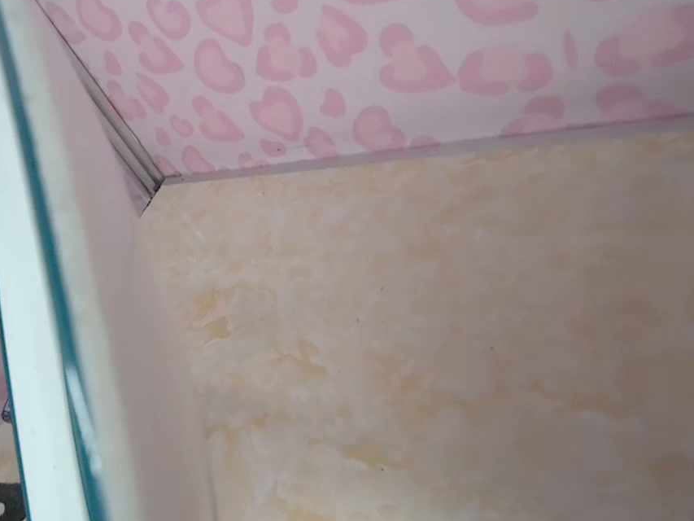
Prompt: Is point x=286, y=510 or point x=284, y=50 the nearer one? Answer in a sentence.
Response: Of point x=286, y=510 and point x=284, y=50, the shallower in depth is point x=286, y=510.

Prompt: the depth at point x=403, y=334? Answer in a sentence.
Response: The depth at point x=403, y=334 is 18.3 inches.

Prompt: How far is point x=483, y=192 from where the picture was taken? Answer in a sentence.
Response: In camera coordinates, point x=483, y=192 has a depth of 20.9 inches.

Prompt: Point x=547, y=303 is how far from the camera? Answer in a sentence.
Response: Point x=547, y=303 lies at roughly 17.3 inches from the camera.

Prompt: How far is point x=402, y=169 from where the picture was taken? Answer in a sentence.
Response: Relative to the camera, point x=402, y=169 sits at a depth of 23.6 inches.

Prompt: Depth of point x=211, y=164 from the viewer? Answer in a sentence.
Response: Point x=211, y=164 lies at roughly 30.9 inches from the camera.

